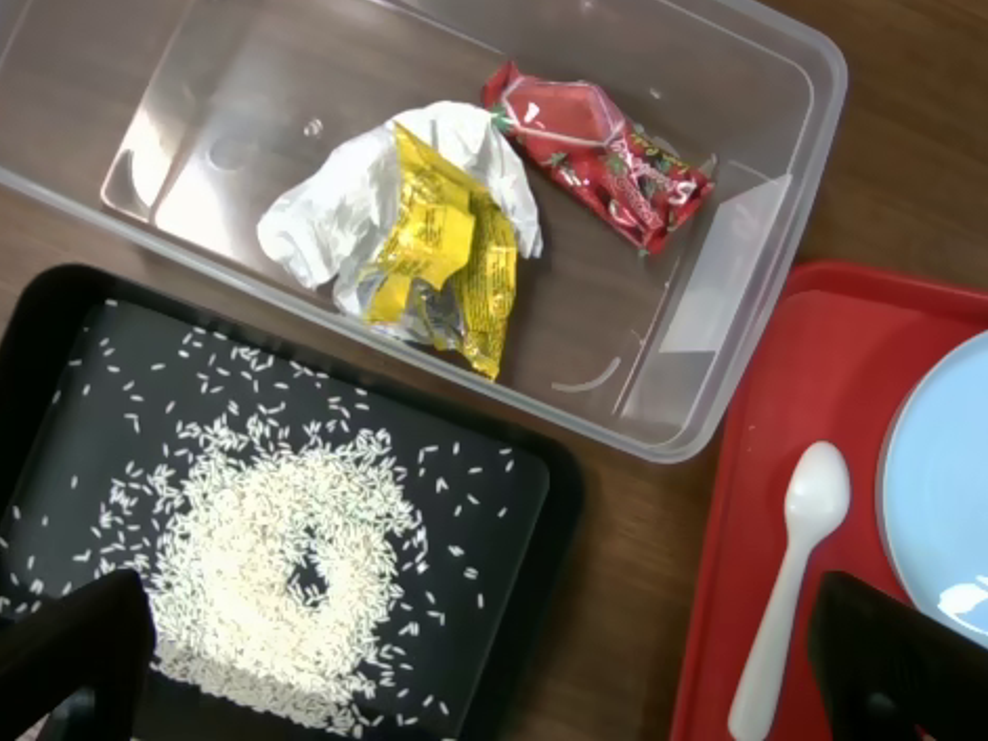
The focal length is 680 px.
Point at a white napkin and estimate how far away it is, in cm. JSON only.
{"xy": [317, 217], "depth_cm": 31.8}
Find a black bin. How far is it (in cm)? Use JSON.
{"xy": [506, 490], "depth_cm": 34.7}
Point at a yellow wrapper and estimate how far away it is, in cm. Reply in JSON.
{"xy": [449, 250], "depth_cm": 30.4}
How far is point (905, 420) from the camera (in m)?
0.355
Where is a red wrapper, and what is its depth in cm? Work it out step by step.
Position in the image: (600, 156)
Opposite edges: (499, 72), (685, 223)
Span in pixels = √((685 - 499)² + (223 - 72)²) = 240 px
Real span ≈ 12.0 cm
Distance = focal length × real span / span in pixels = 680 × 12.0 / 240 = 34.0 cm
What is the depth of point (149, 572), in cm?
33.0
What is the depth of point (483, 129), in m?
0.323
